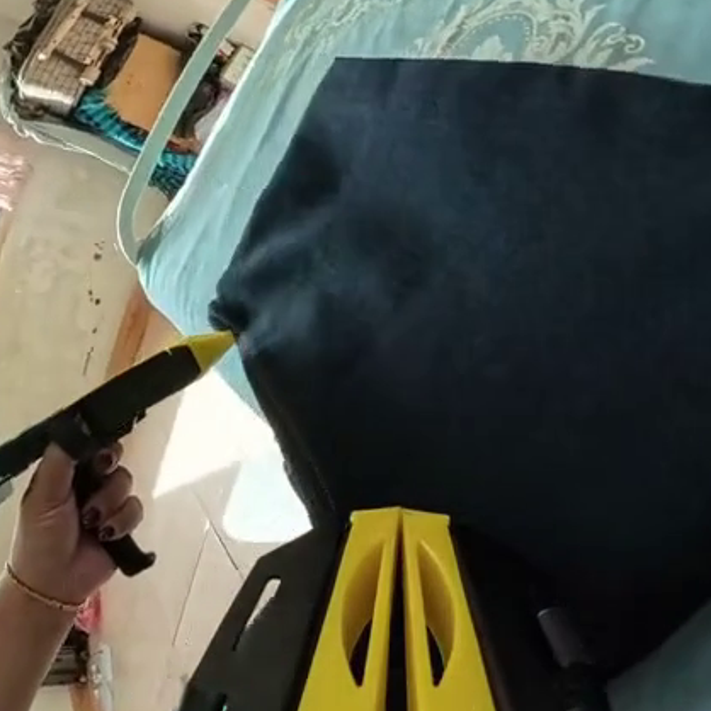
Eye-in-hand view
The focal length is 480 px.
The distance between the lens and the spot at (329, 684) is 6.3 centimetres.
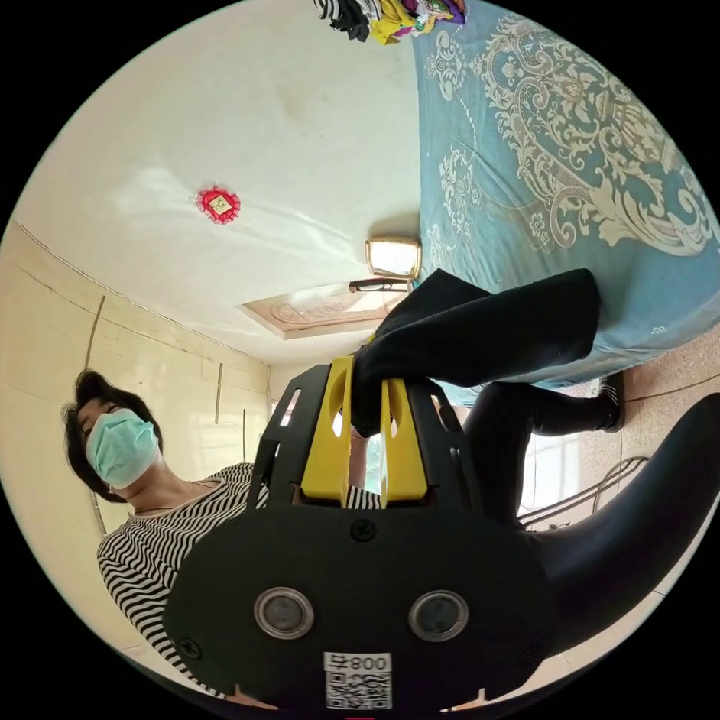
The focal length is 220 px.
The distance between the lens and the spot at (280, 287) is 203.6 centimetres.
